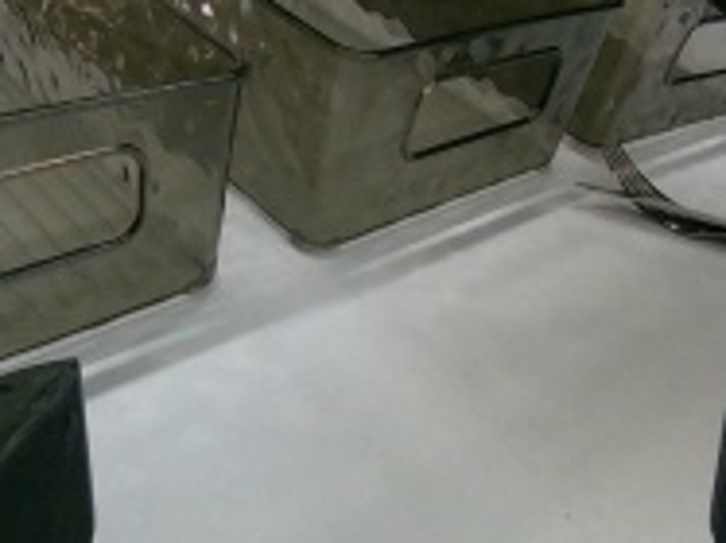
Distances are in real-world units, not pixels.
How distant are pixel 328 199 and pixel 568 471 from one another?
119mm

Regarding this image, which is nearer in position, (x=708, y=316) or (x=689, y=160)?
(x=708, y=316)

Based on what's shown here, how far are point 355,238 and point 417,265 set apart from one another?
0.98 inches

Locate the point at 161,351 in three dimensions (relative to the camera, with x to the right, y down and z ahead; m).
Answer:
(-0.061, 0.024, 0.251)

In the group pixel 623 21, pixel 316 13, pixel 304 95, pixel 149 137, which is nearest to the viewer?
pixel 149 137

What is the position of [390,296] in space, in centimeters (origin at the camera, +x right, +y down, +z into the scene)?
(0.9, 0.9, 29.4)

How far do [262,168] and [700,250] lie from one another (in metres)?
0.190

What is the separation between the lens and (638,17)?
0.374 metres

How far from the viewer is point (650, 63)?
15.21 inches

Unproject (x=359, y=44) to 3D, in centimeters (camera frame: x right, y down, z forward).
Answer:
(-0.3, -11.9, 45.6)

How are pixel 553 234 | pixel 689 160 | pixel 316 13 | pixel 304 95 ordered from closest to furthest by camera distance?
pixel 304 95 → pixel 553 234 → pixel 689 160 → pixel 316 13

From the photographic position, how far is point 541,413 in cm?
26.4

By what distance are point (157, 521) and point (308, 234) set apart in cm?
12.6

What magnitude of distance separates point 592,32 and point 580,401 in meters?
0.155

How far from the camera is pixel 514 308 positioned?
11.94 inches

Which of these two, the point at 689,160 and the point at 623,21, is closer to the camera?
the point at 623,21

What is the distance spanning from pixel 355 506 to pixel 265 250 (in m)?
0.112

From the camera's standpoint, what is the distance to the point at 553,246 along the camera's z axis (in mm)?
341

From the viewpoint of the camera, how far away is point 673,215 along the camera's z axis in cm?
37.3

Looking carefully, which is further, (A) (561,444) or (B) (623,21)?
(B) (623,21)

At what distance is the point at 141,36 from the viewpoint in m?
0.269

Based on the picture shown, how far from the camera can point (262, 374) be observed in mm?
252

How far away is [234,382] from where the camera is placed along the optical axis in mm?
247
